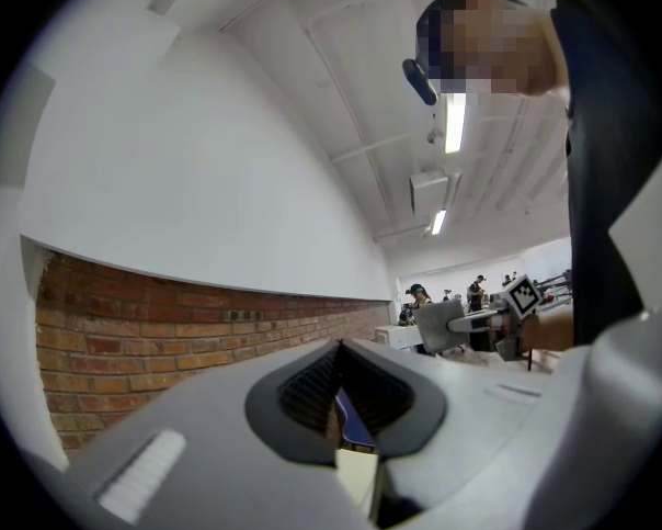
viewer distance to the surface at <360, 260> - 2157 mm
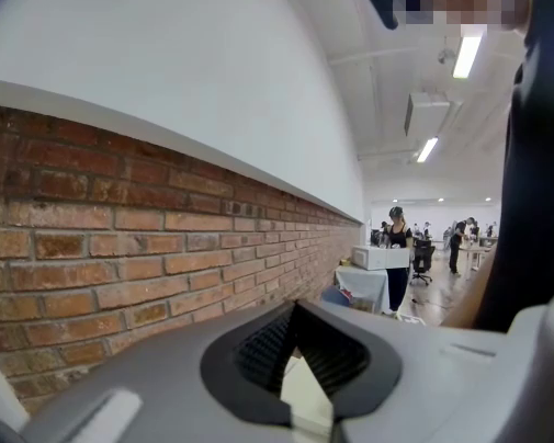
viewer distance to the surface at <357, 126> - 2456 mm
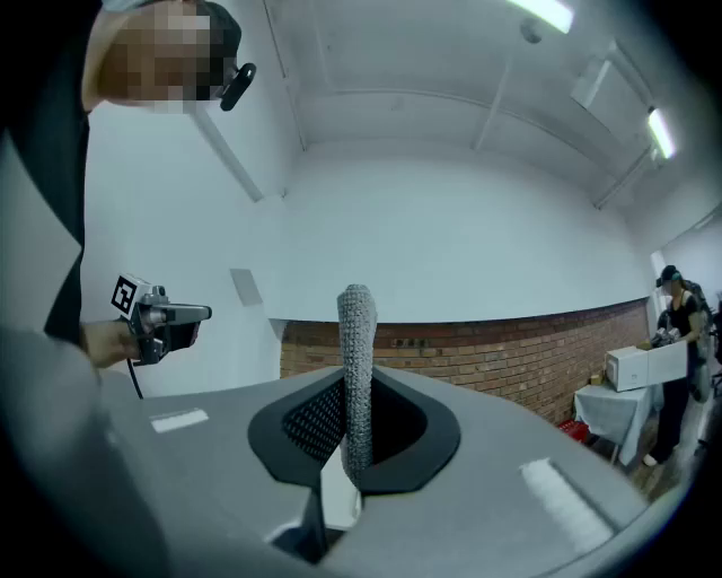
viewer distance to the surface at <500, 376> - 819 mm
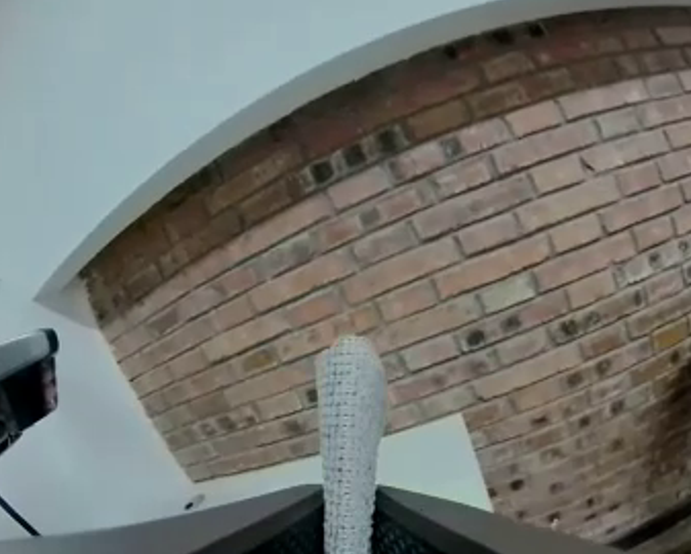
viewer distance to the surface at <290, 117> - 594 mm
